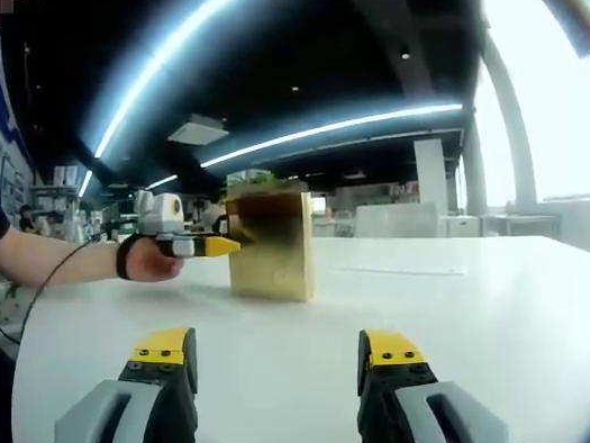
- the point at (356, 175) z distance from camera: 5.38 m
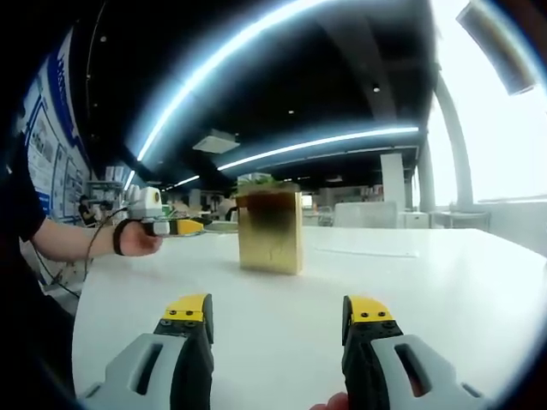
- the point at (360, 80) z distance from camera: 2.08 m
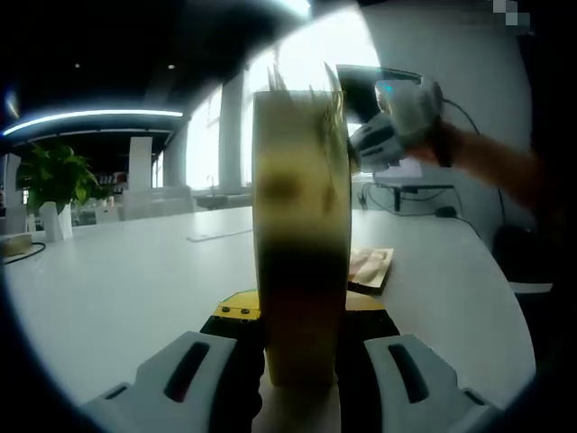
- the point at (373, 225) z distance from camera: 0.54 m
